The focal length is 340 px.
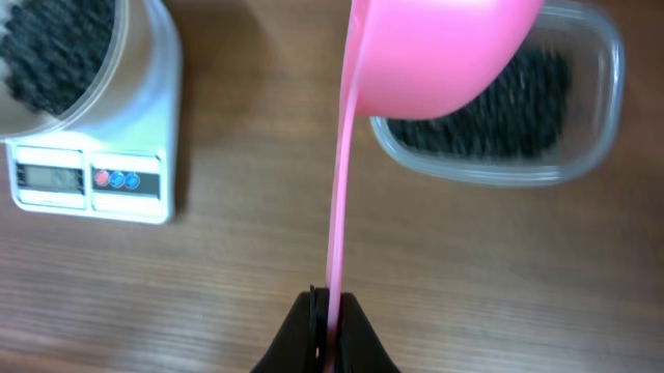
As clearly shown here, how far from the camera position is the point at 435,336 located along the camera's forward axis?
305 millimetres

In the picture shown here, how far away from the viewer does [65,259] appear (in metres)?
0.329

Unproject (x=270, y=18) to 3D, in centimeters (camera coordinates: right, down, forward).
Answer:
(-5.3, -15.2, 30.4)

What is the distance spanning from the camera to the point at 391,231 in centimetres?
30.4

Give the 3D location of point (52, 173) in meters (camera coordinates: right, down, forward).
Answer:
(-0.252, -0.011, 0.304)

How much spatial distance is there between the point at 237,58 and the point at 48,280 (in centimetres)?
28.8

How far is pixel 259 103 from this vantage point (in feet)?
1.010

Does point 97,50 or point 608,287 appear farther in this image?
point 608,287

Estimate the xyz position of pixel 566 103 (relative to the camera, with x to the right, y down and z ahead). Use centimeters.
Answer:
(17.9, -6.2, 25.0)

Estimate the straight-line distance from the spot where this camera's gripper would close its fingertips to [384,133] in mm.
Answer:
157

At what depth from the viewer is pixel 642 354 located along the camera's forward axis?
0.293 m

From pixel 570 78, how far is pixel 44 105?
16.16 inches

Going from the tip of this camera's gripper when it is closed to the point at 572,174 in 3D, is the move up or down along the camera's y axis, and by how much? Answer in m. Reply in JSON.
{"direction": "up", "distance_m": 0.042}

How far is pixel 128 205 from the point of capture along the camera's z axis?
30.3cm

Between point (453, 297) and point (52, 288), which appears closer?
point (453, 297)

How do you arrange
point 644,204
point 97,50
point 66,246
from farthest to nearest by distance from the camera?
1. point 66,246
2. point 644,204
3. point 97,50

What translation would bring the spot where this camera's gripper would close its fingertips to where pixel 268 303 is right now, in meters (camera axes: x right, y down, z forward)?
(-0.056, 0.075, 0.221)

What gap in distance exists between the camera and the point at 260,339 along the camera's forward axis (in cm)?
31.8

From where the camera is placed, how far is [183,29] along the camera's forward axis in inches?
12.22

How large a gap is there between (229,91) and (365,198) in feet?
0.521

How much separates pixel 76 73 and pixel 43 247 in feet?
0.611

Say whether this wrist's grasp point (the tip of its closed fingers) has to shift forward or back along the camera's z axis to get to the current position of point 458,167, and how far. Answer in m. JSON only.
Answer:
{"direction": "forward", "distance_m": 0.133}

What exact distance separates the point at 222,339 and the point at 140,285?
0.313 ft

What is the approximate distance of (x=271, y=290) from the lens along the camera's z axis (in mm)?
315

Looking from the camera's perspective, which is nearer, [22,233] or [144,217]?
[144,217]

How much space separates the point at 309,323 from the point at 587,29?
0.877 ft

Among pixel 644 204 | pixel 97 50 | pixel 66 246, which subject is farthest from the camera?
pixel 66 246
